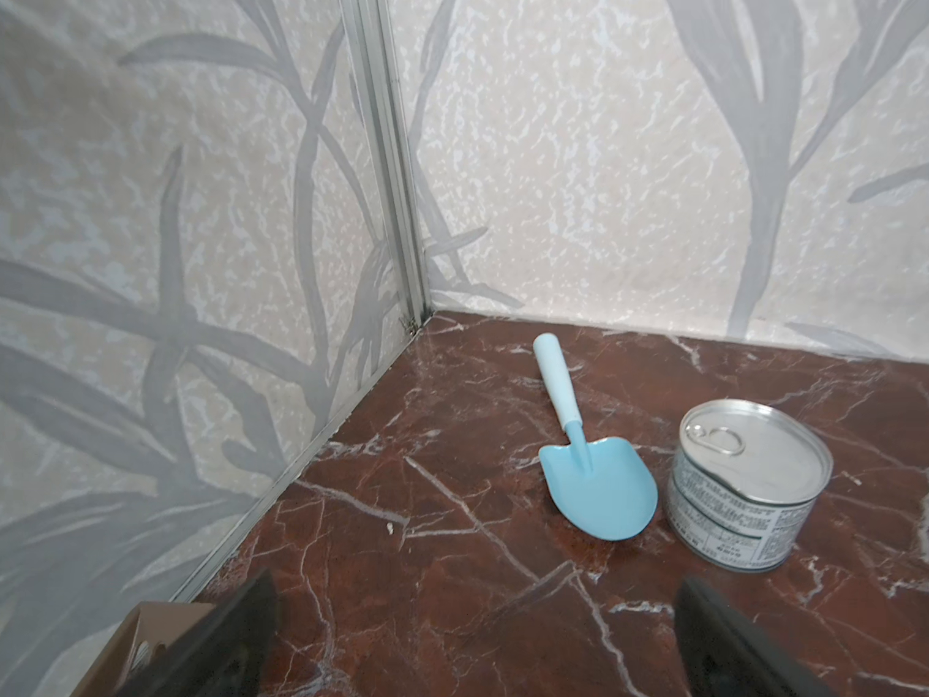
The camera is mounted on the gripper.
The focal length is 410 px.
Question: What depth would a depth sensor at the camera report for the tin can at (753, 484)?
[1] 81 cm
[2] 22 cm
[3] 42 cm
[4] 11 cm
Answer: 2

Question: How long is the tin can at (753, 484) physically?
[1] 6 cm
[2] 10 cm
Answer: 2

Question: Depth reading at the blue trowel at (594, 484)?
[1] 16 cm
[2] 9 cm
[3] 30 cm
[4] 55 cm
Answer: 3

